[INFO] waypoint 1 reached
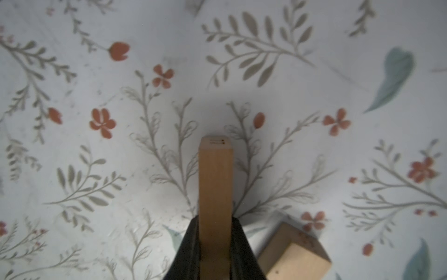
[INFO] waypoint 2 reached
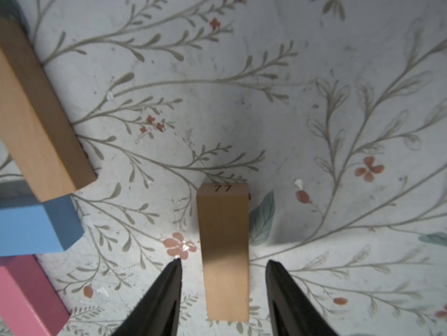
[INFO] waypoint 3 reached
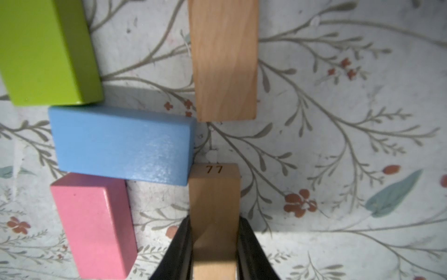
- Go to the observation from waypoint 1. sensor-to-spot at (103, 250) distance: 11.5 centimeters.
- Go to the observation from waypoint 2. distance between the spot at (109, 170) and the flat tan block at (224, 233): 7.0 centimeters.
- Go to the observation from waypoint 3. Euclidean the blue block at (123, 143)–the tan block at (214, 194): 4.6 centimeters.
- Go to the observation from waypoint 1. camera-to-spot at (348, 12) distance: 7.0 centimeters.
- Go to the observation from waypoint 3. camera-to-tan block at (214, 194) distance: 7.5 centimeters.
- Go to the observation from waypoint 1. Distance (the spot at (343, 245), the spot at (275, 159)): 6.6 centimeters.
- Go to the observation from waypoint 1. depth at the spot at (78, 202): 10.8 centimeters.
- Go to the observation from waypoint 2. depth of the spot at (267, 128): 9.0 centimeters.
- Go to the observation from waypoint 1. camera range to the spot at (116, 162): 9.8 centimeters.
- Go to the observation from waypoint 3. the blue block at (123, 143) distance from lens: 6.8 centimeters.
